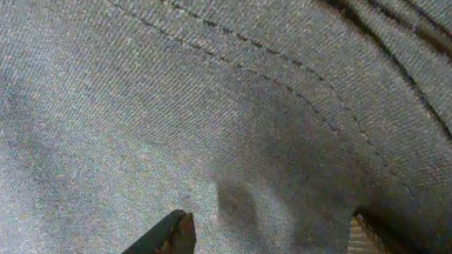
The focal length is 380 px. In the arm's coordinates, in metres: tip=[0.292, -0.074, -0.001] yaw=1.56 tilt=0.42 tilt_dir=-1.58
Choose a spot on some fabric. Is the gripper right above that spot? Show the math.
Fabric: at (253, 58)
Where the gripper would land: (280, 217)
Error right in the picture: about -0.004 m
Error up in the picture: about 0.045 m
Picture right, in the arm's axes = (cos(yaw), sin(yaw)) = (cos(1.56), sin(1.56)) = (0.011, 1.000)
Picture up, in the arm's axes = (-sin(yaw), cos(yaw)) = (-1.000, 0.011)
Move = error right * picture right + error up * picture up = -0.004 * (0.011, 1.000) + 0.045 * (-1.000, 0.011) = (-0.045, -0.004) m
Goal = tip + move = (0.292, -0.074) + (-0.045, -0.004) = (0.247, -0.078) m
Distance to move = sqrt((-0.045)^2 + (-0.004)^2) = 0.045 m
Lined up (within 0.02 m)? 0.045 >= 0.02, so no
